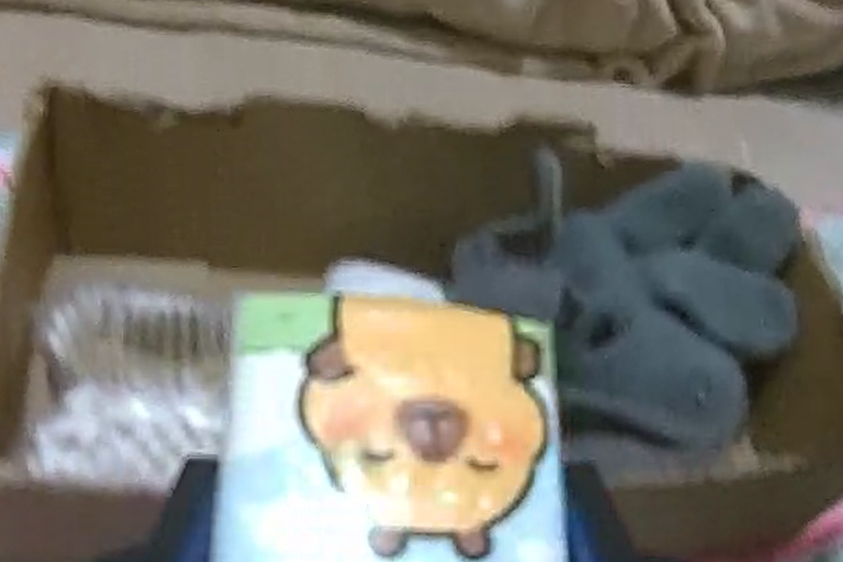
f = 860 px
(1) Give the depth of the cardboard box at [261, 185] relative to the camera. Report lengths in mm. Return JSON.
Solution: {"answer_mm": 265}
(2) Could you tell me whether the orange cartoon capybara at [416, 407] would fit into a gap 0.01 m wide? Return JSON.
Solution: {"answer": false}
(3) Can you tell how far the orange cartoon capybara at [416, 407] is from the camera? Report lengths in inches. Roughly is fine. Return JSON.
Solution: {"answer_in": 4}
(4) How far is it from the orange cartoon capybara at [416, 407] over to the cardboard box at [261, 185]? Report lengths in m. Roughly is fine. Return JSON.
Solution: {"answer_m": 0.17}
